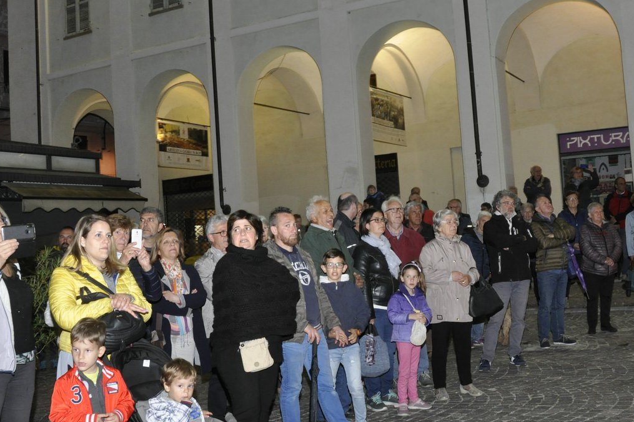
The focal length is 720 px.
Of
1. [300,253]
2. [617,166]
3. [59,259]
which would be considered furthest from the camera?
[617,166]

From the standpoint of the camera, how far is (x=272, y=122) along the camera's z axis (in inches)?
1019

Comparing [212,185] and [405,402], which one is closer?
[405,402]

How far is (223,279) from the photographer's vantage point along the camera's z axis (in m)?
4.98

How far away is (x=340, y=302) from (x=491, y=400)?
1.86 metres

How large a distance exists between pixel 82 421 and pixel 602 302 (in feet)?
25.3

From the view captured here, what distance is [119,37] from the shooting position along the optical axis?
2090 centimetres

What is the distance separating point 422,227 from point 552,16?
38.7 feet

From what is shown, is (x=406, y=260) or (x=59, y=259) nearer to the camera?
(x=406, y=260)

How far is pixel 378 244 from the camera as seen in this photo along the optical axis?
22.7 feet

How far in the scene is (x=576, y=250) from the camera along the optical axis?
12257 mm

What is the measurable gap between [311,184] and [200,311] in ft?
59.7

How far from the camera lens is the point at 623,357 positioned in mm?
7873

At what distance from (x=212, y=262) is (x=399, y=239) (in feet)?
7.07

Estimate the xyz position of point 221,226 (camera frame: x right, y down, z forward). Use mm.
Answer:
(-850, 134, 6493)

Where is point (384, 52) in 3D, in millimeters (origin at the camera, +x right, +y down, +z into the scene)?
(2050, -4806, 21870)

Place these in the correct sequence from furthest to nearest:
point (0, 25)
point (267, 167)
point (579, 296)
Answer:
point (0, 25), point (267, 167), point (579, 296)

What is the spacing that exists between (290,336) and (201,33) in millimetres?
15542

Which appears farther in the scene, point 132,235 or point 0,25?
point 0,25

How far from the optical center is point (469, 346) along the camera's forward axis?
6804mm

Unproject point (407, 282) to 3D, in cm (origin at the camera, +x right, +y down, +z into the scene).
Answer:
(84, 67, 667)

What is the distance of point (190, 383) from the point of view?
14.3 feet

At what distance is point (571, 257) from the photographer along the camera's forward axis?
1023 cm
